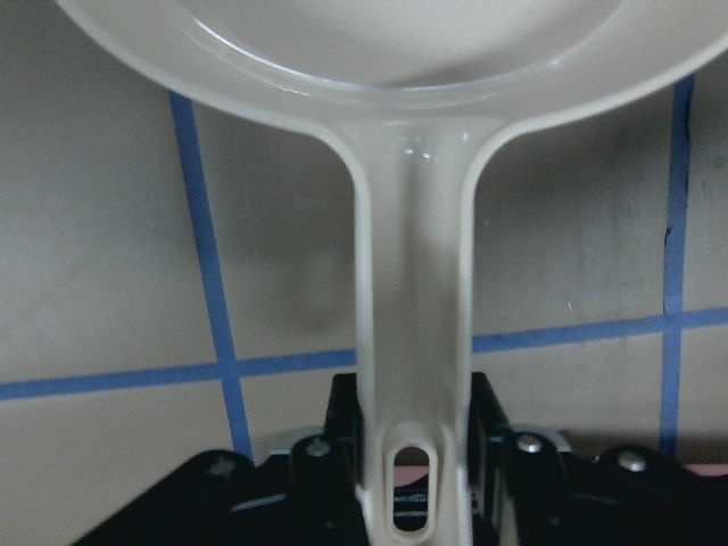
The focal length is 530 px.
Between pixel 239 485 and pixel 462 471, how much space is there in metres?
0.069

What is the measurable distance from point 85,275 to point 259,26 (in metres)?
0.159

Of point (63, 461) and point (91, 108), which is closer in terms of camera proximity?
point (91, 108)

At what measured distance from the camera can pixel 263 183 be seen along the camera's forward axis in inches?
10.12

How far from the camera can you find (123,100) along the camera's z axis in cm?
24.5

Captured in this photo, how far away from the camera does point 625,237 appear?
27.1cm

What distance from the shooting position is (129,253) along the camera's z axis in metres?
0.263

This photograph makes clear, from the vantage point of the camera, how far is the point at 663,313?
283 millimetres

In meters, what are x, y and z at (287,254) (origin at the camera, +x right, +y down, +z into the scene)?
(-0.043, -0.009, 0.266)

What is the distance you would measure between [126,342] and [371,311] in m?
0.183

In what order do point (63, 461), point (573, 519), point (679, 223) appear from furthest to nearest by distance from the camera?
point (63, 461), point (679, 223), point (573, 519)

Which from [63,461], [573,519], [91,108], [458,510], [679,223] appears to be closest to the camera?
[573,519]

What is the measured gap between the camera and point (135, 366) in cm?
27.9

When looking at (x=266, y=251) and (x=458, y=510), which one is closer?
(x=458, y=510)

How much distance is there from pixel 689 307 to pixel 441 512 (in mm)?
206

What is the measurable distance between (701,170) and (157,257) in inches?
10.79

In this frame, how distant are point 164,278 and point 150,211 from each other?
34mm

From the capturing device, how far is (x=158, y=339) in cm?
27.5

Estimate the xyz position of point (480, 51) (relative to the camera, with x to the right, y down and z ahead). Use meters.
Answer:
(0.037, -0.077, 0.185)

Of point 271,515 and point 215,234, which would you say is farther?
point 215,234

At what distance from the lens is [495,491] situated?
0.377 feet

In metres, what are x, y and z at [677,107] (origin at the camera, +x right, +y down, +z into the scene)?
(0.147, -0.079, 0.256)

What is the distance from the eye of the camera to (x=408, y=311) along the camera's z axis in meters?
0.148
